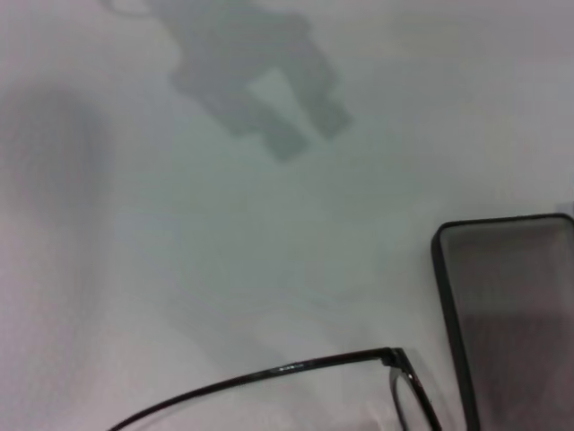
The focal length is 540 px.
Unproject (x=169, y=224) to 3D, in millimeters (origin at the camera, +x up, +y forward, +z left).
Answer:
(-4, 274, 62)

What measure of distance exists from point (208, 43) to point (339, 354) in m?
0.188

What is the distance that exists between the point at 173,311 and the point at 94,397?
5.0 centimetres

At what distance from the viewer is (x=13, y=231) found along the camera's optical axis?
270 millimetres

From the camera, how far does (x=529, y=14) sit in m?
0.327

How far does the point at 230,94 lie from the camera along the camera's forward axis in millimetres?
302

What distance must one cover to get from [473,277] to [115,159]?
19.1cm

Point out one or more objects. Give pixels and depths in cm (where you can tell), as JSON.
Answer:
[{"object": "case", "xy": [507, 296], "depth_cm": 25.9}, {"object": "glasses", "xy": [296, 366]}]

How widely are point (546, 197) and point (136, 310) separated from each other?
0.215 metres

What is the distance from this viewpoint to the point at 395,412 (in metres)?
0.245

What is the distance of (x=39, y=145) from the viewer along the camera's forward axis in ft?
0.943

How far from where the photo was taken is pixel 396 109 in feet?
0.989

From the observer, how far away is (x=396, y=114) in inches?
11.83

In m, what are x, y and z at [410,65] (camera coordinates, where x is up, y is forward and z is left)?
(0.086, 0.312, -0.067)

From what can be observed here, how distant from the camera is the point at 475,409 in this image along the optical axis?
240mm
